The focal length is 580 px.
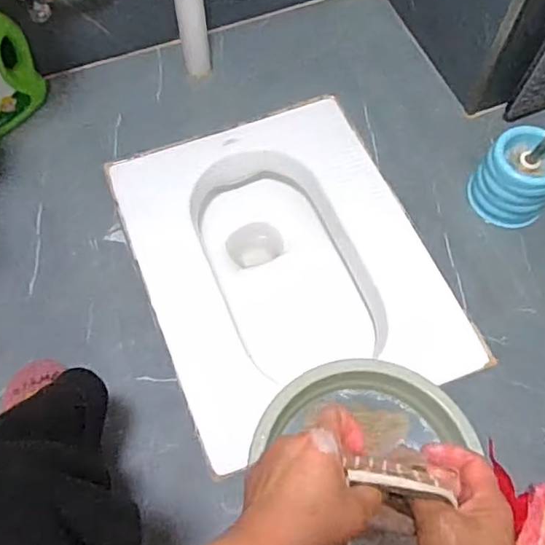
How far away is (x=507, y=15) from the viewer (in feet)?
2.87

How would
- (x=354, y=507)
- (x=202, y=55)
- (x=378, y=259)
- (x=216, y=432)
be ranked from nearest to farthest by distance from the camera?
(x=354, y=507)
(x=216, y=432)
(x=378, y=259)
(x=202, y=55)

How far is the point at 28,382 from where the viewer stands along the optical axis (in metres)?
0.76

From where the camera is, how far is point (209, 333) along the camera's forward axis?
2.827ft

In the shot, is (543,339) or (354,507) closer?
(354,507)

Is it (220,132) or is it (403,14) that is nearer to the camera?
(220,132)

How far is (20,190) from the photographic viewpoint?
95.1 cm

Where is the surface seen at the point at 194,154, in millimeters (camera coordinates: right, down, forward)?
(-135, -205, 1001)

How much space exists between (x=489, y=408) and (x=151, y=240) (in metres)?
0.57

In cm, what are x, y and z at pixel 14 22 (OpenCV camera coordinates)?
(-41.6, -40.2, 92.4)

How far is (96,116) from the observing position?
102.0cm

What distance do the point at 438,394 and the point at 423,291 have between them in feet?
0.72

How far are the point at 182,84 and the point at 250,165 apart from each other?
8.47 inches

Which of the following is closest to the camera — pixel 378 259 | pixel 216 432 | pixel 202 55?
pixel 216 432

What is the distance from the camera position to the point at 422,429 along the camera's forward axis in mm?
746

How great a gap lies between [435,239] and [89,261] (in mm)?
556

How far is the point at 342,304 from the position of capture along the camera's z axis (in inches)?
39.42

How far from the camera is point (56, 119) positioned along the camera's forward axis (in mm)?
1008

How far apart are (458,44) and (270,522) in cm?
92.2

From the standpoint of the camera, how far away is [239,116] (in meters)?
1.05

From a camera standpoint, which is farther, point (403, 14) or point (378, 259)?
point (403, 14)

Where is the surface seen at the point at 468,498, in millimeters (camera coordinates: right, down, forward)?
(134, 155, 397)

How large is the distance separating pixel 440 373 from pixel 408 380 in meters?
0.13
